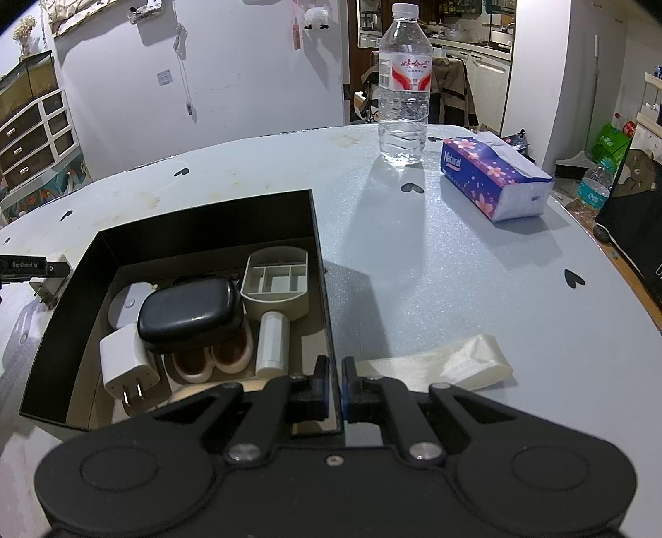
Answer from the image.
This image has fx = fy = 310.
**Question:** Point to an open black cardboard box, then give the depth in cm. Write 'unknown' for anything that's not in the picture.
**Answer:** (199, 215), 21.8 cm

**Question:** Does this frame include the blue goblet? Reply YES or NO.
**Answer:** NO.

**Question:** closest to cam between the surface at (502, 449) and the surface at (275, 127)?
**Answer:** The surface at (502, 449).

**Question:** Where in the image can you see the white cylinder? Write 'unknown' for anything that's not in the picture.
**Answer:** (273, 344)

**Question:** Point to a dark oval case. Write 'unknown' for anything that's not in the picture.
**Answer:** (190, 315)

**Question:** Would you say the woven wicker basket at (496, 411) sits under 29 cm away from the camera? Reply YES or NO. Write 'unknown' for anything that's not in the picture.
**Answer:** unknown

